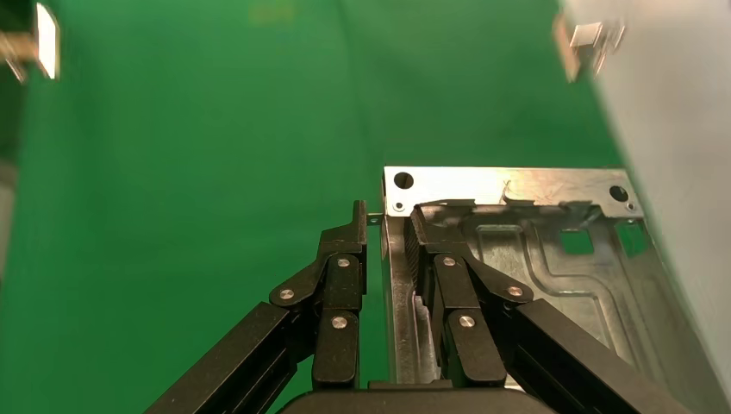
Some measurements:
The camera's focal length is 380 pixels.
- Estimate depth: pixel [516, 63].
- Approximately 380 mm.
